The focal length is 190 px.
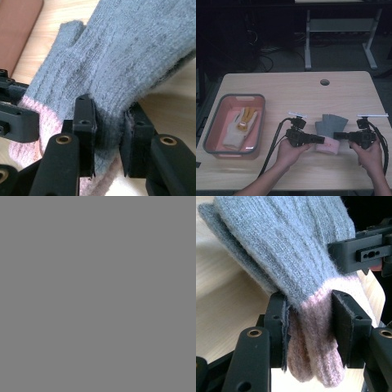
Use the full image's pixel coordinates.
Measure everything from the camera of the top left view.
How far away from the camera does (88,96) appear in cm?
9.6

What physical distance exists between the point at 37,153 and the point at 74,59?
0.261ft

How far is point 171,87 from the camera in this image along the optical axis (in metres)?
0.165

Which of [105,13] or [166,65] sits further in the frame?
[105,13]

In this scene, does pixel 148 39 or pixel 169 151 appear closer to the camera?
pixel 169 151

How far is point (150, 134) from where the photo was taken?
0.073 m

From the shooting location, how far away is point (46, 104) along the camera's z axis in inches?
4.62

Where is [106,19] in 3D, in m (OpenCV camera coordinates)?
(0.004, -0.042, 0.102)

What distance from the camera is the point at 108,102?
0.089 metres

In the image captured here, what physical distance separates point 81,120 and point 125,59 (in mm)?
35

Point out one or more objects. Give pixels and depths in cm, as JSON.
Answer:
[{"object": "glove", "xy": [110, 130], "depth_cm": 9.1}]

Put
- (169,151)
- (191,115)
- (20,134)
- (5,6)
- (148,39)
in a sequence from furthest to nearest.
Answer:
(5,6), (191,115), (20,134), (148,39), (169,151)

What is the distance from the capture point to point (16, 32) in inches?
13.10

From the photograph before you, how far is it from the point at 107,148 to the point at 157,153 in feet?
0.110

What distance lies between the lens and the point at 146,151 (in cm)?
7.5

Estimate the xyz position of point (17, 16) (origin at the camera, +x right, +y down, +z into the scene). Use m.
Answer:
(-0.143, -0.146, 0.327)

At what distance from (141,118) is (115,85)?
19 mm

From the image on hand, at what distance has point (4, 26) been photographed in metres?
0.313
